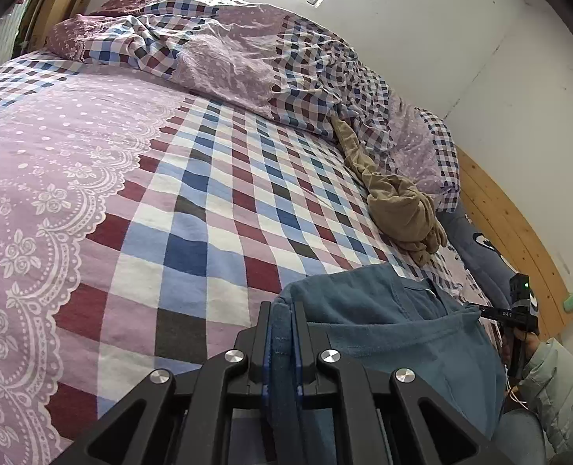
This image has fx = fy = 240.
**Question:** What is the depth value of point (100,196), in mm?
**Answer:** 119 millimeters from the camera.

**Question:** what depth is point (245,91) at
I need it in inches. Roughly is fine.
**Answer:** I'd say 18 inches.

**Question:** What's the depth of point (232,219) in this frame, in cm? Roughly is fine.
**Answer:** Roughly 19 centimeters from the viewpoint.

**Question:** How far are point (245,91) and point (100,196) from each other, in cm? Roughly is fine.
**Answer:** 44 centimeters

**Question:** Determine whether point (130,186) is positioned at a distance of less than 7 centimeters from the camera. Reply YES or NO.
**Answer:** NO

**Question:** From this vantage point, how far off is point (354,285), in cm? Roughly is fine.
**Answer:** Roughly 19 centimeters from the viewpoint.

